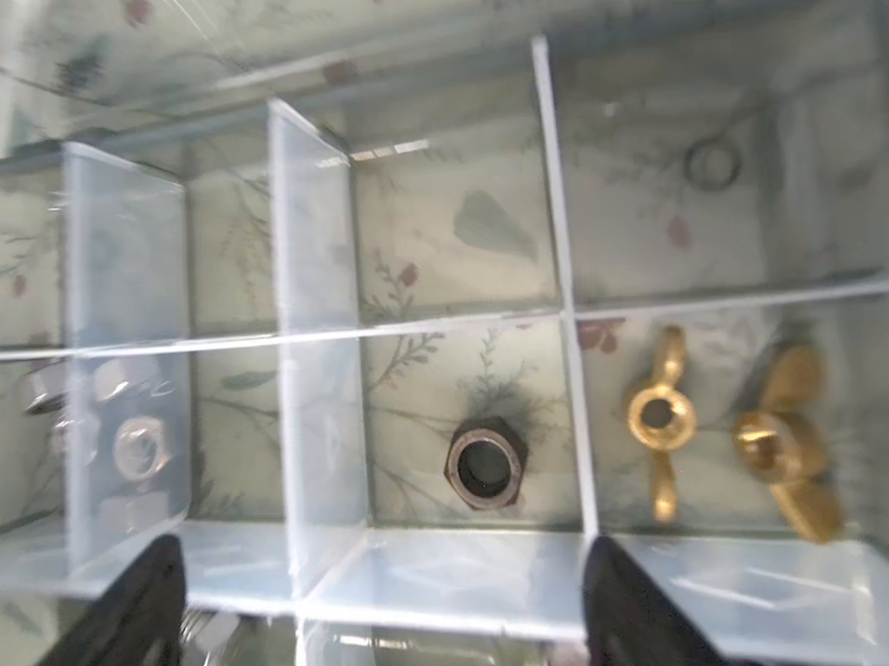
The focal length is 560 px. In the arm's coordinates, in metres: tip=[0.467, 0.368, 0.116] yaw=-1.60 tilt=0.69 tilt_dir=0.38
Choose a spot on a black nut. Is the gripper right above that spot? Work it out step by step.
Black nut: pixel (488, 452)
Going straight down, the gripper lands at: (478, 464)
Error right in the picture ≈ 0.004 m
Error up in the picture ≈ 0.003 m
Picture right, in the arm's axes = (cos(yaw), sin(yaw)) = (cos(-1.60), sin(-1.60)) = (-0.029, -1.000)
Picture up, in the arm's axes = (-sin(yaw), cos(yaw)) = (1.000, -0.029)
Move = error right · picture right + error up · picture up = 0.004 · (-0.029, -1.000) + 0.003 · (1.000, -0.029) = (0.003, -0.004) m
Target = tip + move = (0.467, 0.368) + (0.003, -0.004) = (0.470, 0.364) m
Distance to move = √(0.003² + (-0.004)²) = 0.005 m
Lined up (within 0.02 m)? 0.005 < 0.02, so yes
